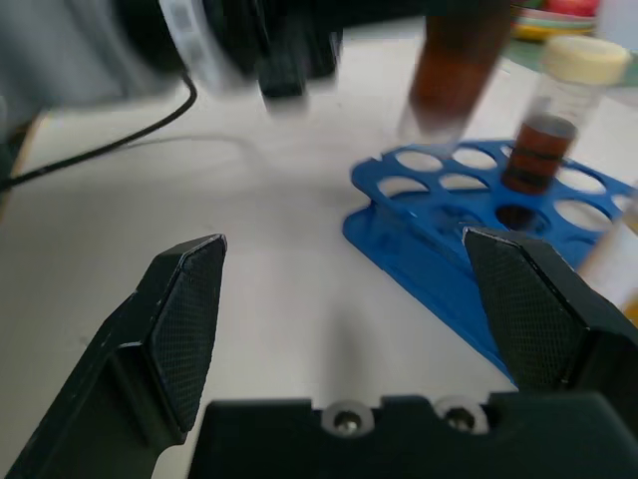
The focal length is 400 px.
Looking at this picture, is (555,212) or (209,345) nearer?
(209,345)

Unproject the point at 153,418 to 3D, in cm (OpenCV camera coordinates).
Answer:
(-2.7, 3.0, 6.6)

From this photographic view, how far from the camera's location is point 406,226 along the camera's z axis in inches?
7.80

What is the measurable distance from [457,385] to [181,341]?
0.144 m

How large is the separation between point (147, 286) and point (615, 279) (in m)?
0.150

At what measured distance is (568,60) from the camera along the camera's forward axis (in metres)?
0.167

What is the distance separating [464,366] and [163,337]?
15.7 cm

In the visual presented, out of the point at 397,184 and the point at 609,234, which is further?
the point at 397,184

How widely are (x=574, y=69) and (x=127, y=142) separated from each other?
11.49 inches

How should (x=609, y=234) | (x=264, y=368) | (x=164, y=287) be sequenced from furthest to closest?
(x=264, y=368), (x=609, y=234), (x=164, y=287)

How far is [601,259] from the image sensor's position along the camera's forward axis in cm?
13.8

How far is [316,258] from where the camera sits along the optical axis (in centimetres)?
22.8

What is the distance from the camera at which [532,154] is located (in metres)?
0.199

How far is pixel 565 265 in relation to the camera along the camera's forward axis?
73 millimetres

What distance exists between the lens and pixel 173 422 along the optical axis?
0.224 ft

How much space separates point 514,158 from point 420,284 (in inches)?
3.34

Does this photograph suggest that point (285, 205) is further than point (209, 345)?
Yes

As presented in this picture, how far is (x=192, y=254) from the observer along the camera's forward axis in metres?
0.083

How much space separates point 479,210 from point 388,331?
0.078 m

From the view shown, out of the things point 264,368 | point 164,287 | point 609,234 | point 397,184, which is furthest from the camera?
point 397,184

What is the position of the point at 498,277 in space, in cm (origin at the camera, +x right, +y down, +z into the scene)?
(4.1, 0.9, 8.7)

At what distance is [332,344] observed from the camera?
186 mm

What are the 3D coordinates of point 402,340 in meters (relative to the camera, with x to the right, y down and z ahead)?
(0.043, 0.049, 0.191)
